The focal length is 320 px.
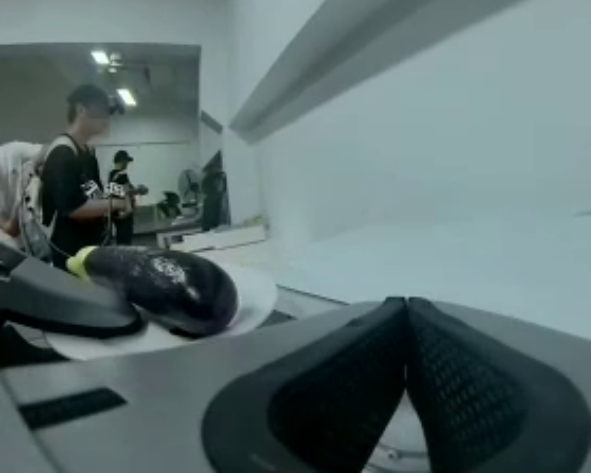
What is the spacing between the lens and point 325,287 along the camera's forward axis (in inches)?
11.61

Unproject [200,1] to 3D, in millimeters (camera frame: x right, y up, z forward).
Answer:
(-904, 1796, 2211)

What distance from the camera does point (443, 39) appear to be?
484mm

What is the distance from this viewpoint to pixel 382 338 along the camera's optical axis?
0.344 ft

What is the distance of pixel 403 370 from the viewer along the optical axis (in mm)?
114

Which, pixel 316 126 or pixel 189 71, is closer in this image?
pixel 316 126

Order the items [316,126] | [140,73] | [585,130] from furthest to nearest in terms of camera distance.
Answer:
[140,73]
[316,126]
[585,130]

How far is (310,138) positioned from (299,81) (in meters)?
0.267

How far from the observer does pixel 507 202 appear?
1.478 feet

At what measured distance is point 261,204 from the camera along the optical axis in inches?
90.09

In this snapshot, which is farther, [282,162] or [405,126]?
[282,162]

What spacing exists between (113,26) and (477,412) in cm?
304.4

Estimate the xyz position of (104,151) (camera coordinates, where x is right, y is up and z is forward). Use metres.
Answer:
(-3.195, 1.191, 5.168)

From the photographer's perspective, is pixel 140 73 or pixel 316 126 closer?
pixel 316 126

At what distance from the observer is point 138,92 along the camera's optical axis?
16.650 feet

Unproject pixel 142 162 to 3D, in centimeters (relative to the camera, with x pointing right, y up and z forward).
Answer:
(-254.4, 108.4, 529.3)

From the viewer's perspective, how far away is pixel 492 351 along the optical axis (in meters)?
0.073

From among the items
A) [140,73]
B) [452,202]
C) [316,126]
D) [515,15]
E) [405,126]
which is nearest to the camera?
[515,15]

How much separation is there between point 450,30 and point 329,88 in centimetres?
57.5

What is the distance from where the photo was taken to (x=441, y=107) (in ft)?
1.767

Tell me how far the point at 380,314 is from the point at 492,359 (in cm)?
4.2

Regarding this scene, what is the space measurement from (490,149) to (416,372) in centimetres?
48.5

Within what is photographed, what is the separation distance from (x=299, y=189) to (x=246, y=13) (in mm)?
1008
